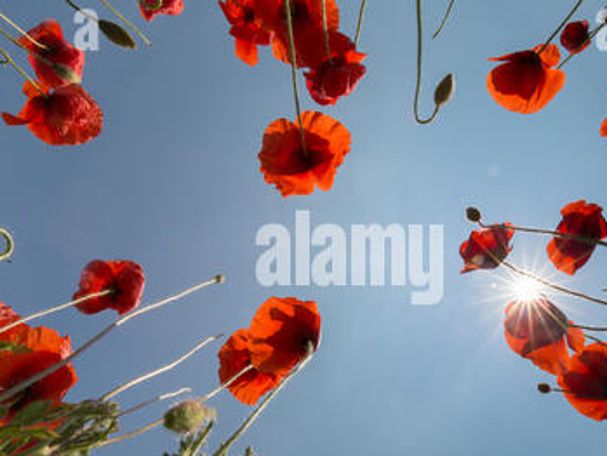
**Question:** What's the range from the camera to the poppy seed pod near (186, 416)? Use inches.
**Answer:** 8.3 inches

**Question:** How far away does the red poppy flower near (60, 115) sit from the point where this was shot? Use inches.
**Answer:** 12.4 inches

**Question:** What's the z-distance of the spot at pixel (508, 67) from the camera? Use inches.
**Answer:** 13.4 inches

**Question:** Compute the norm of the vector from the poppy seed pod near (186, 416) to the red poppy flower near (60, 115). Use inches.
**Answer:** 9.0 inches

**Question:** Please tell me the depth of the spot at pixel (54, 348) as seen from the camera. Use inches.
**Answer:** 9.2 inches

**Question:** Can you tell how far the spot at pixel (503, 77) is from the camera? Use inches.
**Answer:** 13.5 inches

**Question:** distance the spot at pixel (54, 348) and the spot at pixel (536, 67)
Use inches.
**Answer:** 13.6 inches

